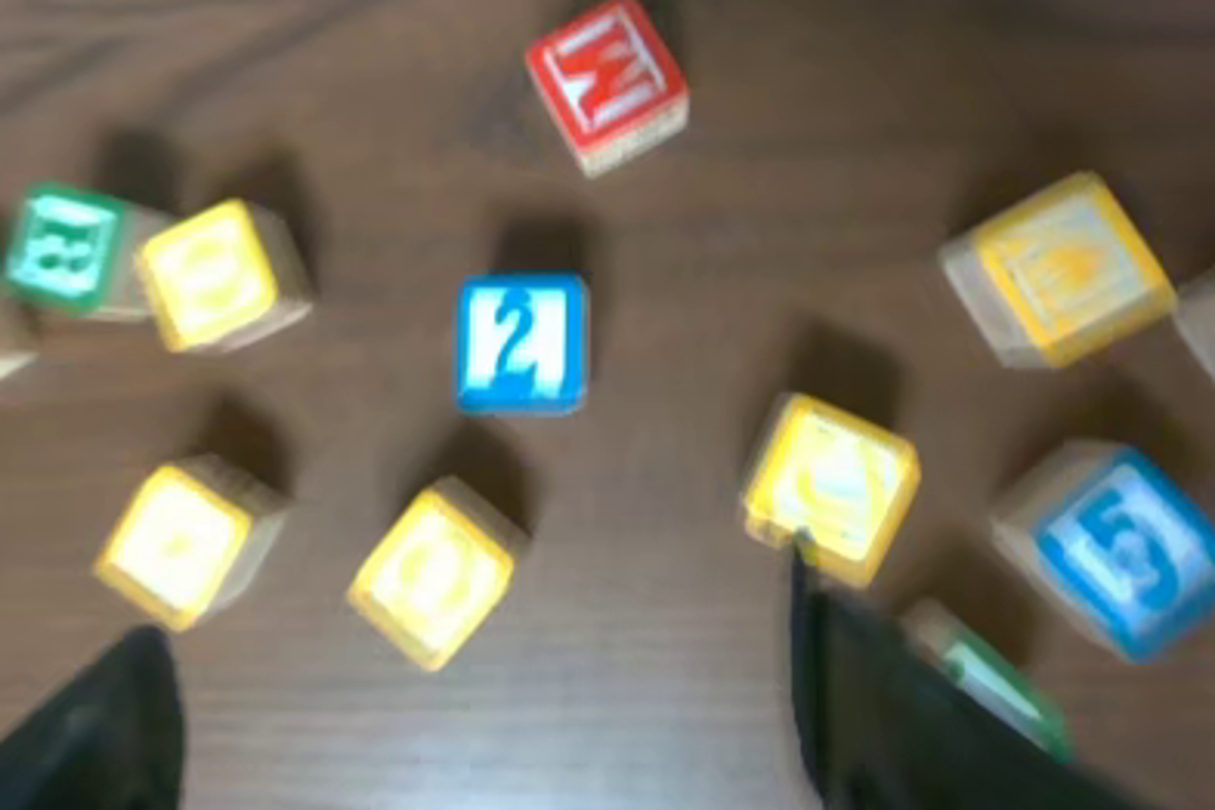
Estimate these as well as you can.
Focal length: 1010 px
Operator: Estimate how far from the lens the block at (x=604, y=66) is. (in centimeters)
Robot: It's roughly 24.3cm from the lens.
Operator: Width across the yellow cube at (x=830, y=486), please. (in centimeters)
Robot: Roughly 3.4cm.
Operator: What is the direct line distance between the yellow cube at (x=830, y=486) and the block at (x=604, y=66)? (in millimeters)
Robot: Roughly 112mm in a straight line.
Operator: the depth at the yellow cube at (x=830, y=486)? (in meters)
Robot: Looks like 0.229m.
